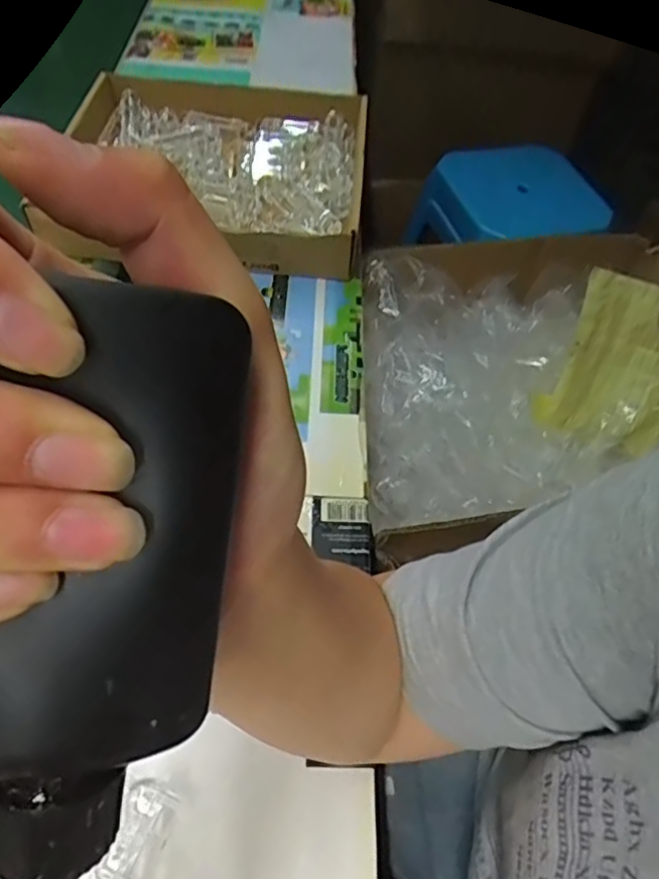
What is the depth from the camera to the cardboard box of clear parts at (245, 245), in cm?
67.1
